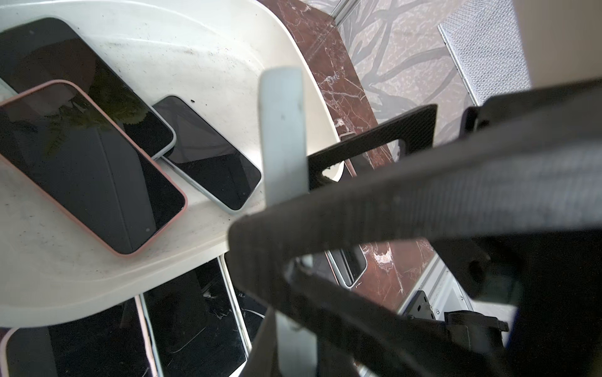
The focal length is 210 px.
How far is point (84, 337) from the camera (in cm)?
16.1
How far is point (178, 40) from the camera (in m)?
0.286
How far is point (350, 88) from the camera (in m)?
0.566
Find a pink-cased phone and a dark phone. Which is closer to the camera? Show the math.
Pink-cased phone: pixel (149, 241), depth ~ 19.6 cm
Dark phone: pixel (203, 155), depth ~ 25.6 cm
Depths: 19.6 < 25.6
Closer: pink-cased phone
